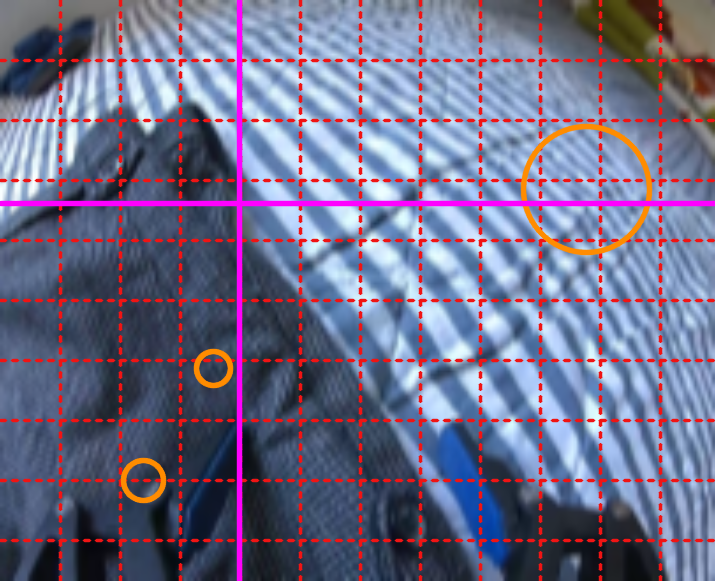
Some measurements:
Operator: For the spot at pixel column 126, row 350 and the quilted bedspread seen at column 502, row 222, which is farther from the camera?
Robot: quilted bedspread seen at column 502, row 222
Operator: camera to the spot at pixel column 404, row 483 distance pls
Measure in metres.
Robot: 0.099
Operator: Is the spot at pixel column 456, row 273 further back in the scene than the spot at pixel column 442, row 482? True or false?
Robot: True
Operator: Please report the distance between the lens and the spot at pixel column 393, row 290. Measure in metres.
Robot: 0.135
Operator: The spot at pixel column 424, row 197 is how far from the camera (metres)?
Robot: 0.157
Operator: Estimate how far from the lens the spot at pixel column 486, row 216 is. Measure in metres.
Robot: 0.156
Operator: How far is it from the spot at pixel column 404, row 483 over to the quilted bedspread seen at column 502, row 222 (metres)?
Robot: 0.129
